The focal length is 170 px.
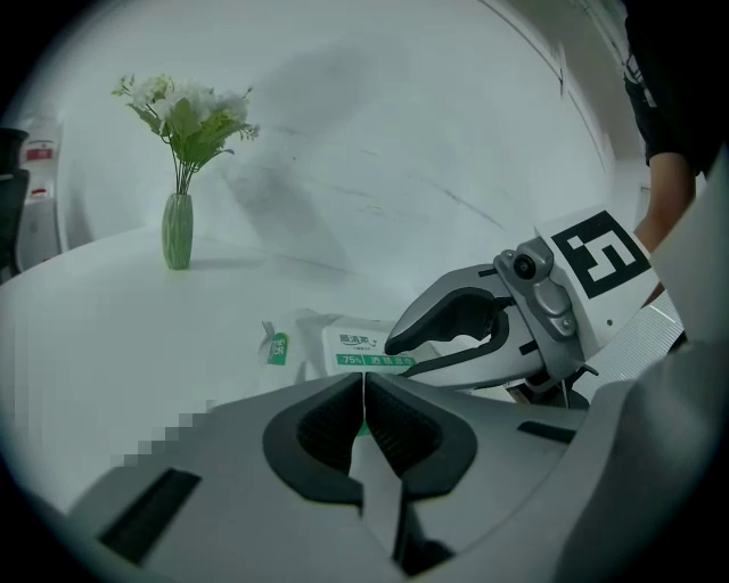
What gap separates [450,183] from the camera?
438 millimetres

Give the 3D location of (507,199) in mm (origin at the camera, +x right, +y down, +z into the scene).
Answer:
(520, -340, 487)

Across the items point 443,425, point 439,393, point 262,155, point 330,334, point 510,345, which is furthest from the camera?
point 262,155

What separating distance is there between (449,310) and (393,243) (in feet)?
1.25

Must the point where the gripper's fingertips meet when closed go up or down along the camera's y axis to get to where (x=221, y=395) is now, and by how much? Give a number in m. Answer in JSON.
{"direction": "down", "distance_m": 0.032}

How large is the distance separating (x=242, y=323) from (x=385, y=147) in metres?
0.50

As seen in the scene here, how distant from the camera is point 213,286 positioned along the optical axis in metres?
0.22

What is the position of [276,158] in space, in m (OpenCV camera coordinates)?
(-0.224, -0.330, 0.336)

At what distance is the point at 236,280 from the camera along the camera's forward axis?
259mm

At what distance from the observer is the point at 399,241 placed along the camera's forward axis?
1.595 feet

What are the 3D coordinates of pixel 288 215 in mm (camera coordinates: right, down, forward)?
(-200, -196, 401)

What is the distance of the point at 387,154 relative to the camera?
0.38m

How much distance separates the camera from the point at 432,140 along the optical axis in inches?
14.84

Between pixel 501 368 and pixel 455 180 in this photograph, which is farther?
pixel 455 180

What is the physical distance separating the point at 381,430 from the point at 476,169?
2.227 feet

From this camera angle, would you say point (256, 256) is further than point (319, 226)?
No

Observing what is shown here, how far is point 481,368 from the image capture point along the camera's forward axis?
0.311ft

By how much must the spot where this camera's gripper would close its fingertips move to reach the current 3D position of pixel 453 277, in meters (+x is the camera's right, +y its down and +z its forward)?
(0.069, -0.066, 0.033)

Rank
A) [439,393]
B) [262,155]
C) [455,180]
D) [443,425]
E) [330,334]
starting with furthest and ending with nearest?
[455,180] > [262,155] > [330,334] > [439,393] > [443,425]

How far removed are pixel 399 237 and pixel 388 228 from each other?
0.136 ft

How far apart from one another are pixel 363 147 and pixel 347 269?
13.10 inches

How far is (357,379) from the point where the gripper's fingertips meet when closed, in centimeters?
1.8

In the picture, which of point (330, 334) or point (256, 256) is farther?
point (256, 256)

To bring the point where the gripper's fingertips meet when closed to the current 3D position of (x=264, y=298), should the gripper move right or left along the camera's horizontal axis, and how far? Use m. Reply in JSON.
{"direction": "left", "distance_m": 0.167}

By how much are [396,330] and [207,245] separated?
1.618 ft

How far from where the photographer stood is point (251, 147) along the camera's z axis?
30.9cm

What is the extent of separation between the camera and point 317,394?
0.242 ft
